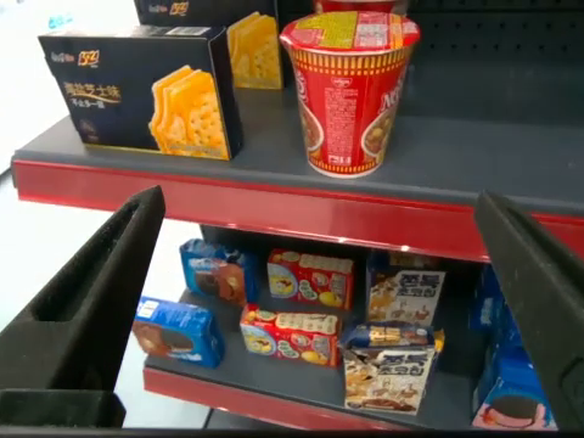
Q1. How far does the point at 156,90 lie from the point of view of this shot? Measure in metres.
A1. 0.337 m

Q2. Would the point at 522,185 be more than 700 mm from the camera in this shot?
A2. no

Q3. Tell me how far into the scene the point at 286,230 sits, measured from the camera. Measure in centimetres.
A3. 33.6 cm

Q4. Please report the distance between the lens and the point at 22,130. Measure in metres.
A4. 2.313 m

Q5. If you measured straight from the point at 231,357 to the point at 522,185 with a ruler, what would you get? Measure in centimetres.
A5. 52.2 cm

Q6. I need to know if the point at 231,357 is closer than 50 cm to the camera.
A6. no

